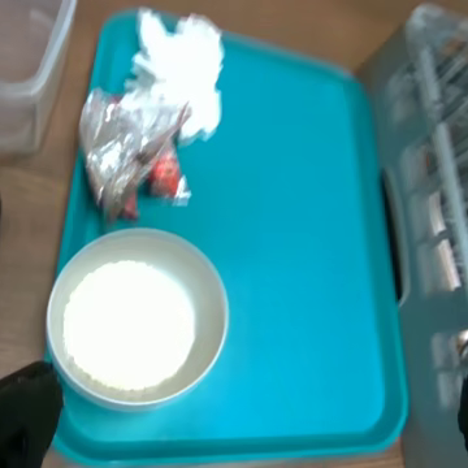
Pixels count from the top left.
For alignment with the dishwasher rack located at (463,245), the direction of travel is right.
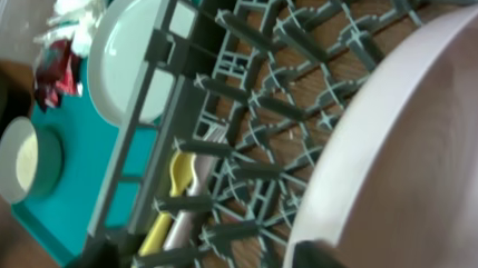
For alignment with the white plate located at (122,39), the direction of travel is left.
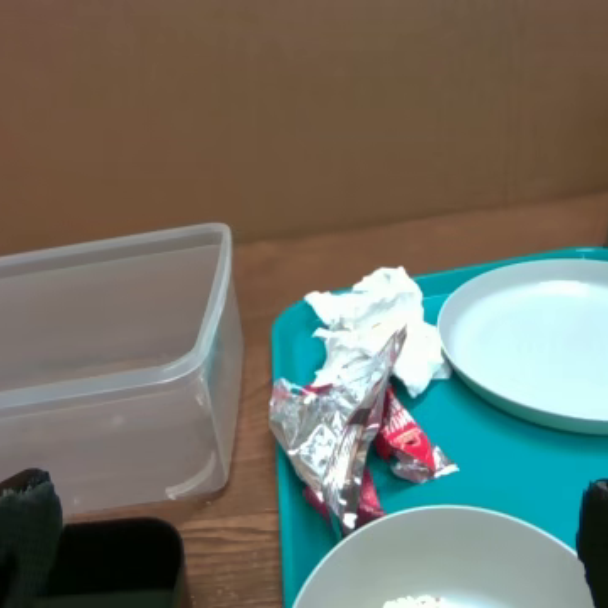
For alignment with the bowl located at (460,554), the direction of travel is right.
